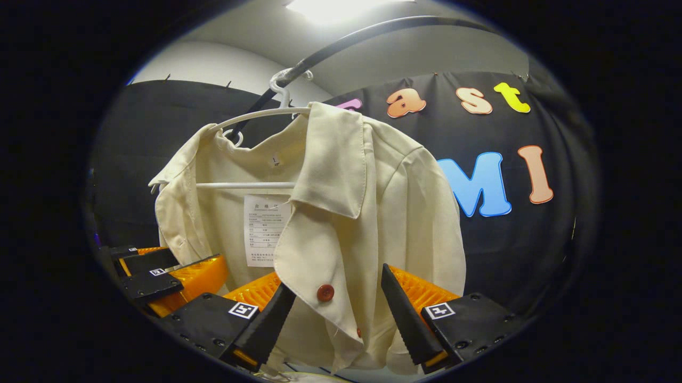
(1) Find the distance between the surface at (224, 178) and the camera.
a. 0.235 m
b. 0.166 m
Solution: b.
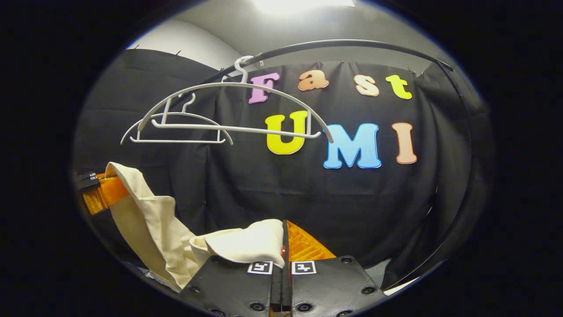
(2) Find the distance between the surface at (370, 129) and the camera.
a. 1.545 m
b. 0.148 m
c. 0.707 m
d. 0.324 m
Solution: c.
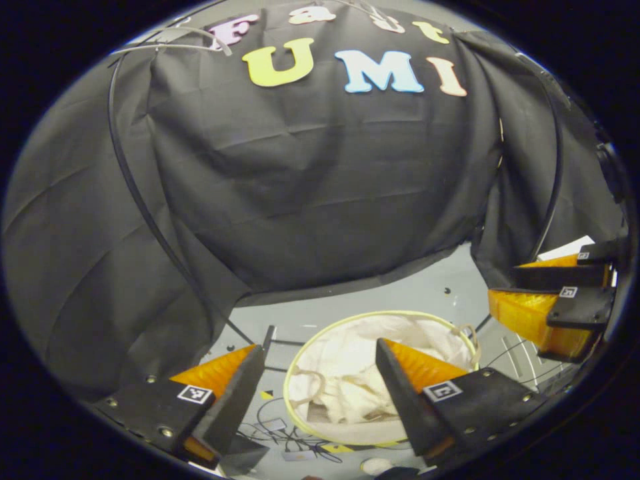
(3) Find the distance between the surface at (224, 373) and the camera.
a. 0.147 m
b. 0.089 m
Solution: b.
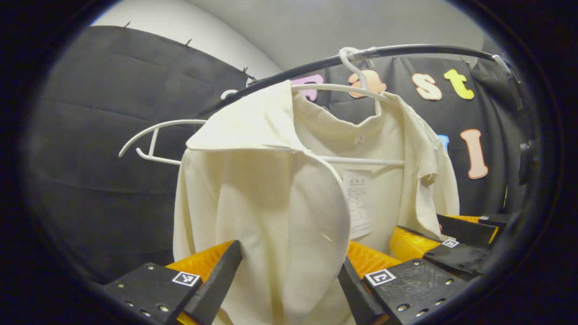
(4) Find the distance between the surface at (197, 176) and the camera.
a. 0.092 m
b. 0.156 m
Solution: b.
